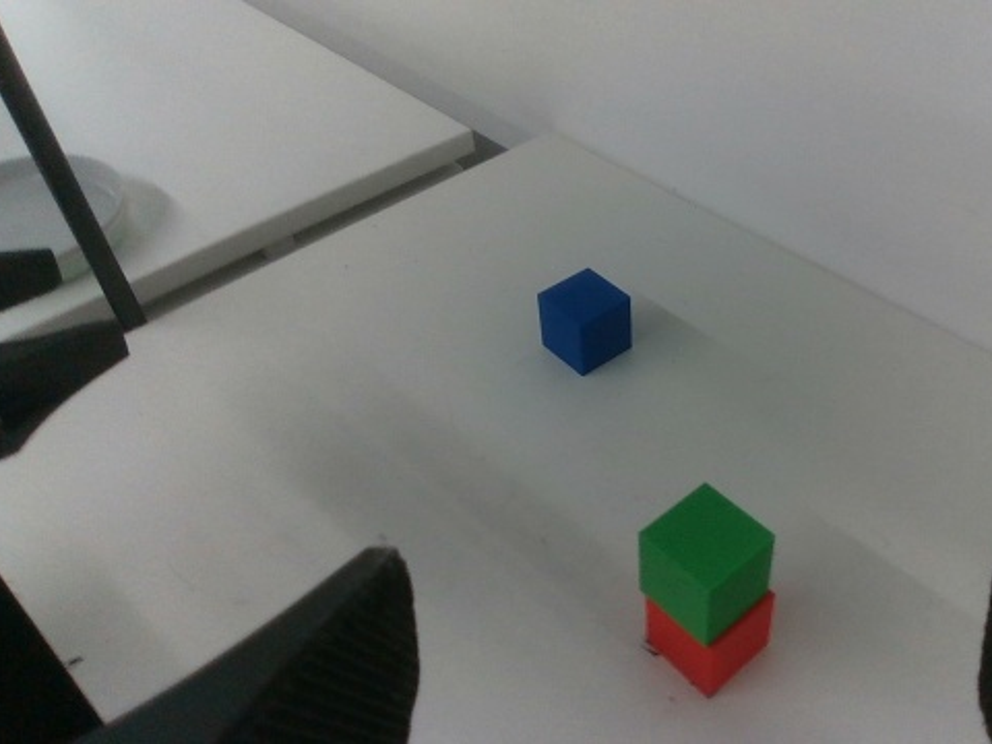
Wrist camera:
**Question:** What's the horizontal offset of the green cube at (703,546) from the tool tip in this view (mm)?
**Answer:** right by 20 mm

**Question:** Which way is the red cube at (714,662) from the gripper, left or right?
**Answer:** right

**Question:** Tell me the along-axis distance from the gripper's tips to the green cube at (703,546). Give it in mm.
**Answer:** 301 mm

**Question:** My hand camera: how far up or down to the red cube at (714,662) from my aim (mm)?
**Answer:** down by 234 mm

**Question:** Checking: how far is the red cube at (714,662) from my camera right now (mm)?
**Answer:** 485 mm

